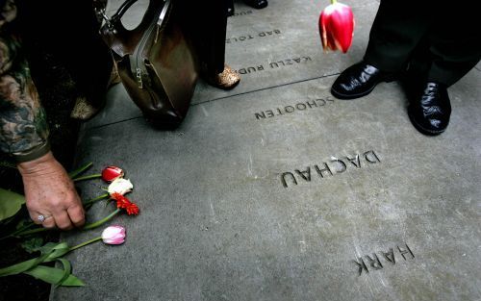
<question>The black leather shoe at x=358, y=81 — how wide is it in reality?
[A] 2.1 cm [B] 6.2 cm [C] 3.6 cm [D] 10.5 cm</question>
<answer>D</answer>
